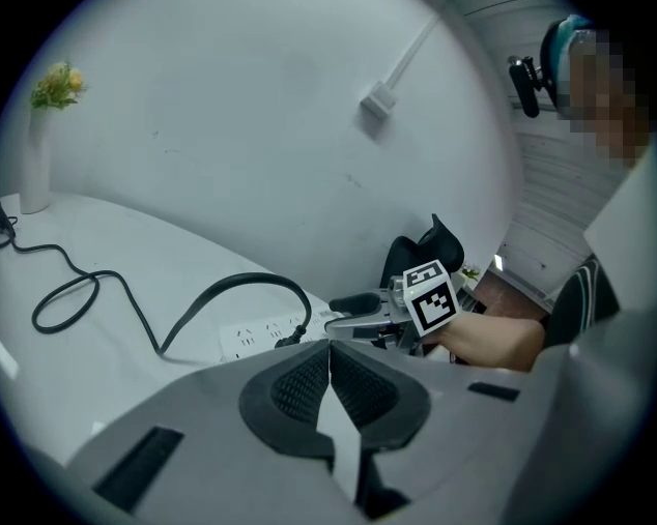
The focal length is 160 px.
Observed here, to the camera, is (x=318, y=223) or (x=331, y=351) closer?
(x=331, y=351)

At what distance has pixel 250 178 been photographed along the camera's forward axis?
366 millimetres

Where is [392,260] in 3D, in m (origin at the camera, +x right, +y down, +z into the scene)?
(0.210, -0.007, 0.494)

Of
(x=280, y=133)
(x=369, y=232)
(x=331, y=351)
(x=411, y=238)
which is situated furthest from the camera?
(x=411, y=238)

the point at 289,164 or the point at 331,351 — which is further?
the point at 289,164

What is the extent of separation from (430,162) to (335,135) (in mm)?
421

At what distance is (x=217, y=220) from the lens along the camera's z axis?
0.38 meters

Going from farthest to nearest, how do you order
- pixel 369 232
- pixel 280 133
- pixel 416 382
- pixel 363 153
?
pixel 369 232 → pixel 363 153 → pixel 280 133 → pixel 416 382

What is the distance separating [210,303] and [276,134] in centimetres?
42.6

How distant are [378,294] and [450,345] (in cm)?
14.9

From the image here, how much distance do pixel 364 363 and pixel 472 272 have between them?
1238 millimetres

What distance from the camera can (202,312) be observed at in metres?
0.20

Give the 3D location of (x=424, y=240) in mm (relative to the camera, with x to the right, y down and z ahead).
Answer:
(327, -74, 482)

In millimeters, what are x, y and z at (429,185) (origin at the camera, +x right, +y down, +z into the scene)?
(430, -328, 559)

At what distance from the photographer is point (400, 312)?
0.20m

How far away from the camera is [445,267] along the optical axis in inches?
25.39

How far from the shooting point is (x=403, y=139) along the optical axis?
1.422 ft

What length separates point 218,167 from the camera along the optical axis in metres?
0.32

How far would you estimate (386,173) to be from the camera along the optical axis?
0.48 metres

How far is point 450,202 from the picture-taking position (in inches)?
25.52

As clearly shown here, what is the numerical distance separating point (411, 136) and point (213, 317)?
759 millimetres

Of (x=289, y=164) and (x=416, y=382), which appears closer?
(x=416, y=382)

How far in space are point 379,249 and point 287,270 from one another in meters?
0.37
